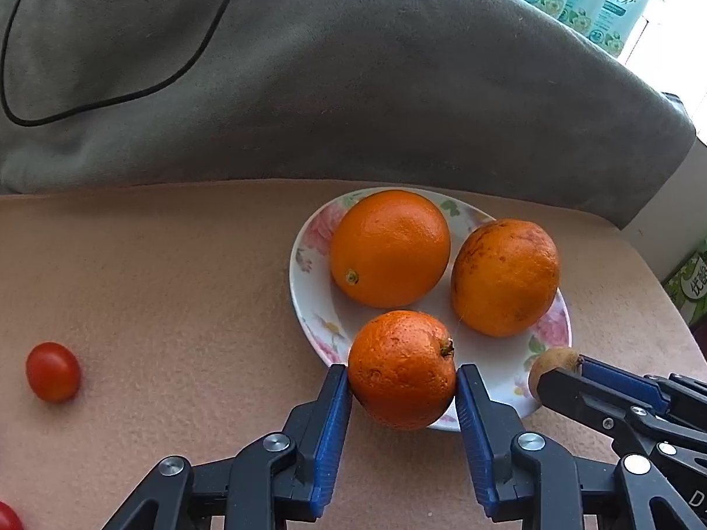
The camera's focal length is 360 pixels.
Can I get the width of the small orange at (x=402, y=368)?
3.4 cm.
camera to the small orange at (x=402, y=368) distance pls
10.3 cm.
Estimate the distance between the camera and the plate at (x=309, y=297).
17.6 cm.
